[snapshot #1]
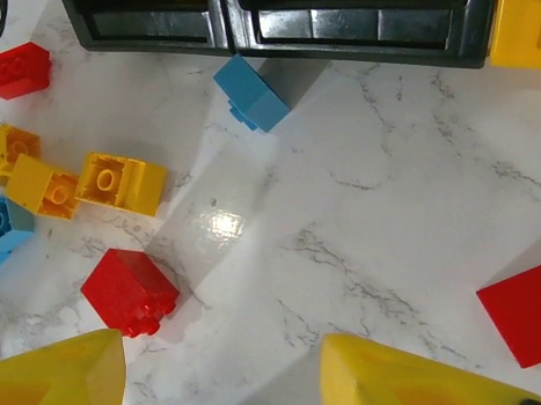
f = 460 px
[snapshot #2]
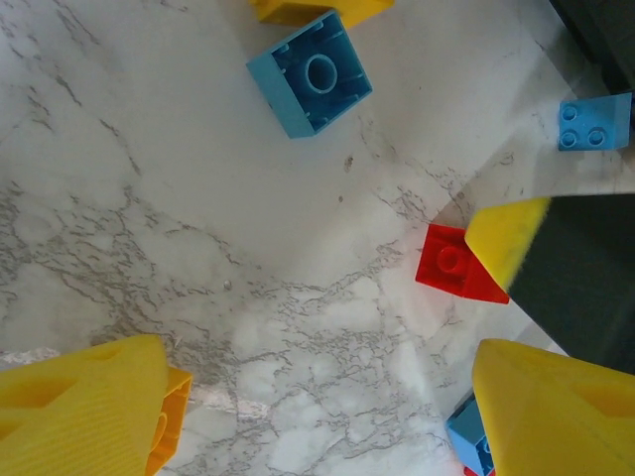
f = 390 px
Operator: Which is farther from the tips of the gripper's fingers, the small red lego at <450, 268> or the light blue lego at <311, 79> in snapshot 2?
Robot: small red lego
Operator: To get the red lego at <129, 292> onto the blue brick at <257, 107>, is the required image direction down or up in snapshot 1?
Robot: up
